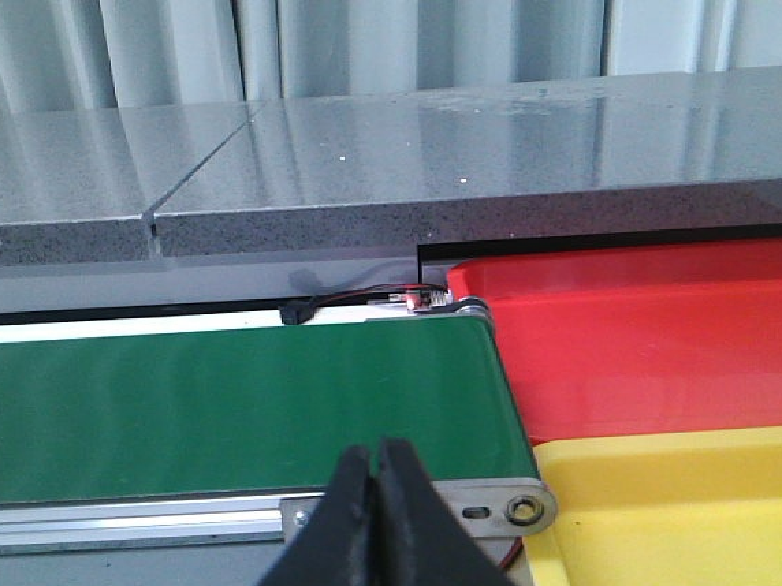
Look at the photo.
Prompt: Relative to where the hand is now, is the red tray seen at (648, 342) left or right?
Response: Right

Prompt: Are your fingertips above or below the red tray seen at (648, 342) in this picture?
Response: Below

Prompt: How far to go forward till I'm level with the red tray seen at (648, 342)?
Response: 35.3 cm

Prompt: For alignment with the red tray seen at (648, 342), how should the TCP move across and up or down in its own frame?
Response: Right by 20.3 cm, down by 12.2 cm

